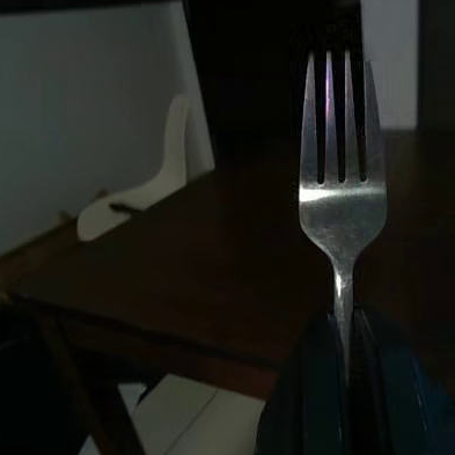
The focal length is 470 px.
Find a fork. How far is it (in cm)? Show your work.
Position in the image: (342, 210)
Endpoints: (300, 218), (386, 218)
Apparent span = 386 - 300 = 86 px
True span: about 2.2 cm
Distance from the camera = focal length * true span / apparent span = 470 * 2.2 / 86 = 12.0 cm
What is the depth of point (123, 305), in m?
0.417
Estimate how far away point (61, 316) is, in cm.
44.1
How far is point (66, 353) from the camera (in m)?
0.487
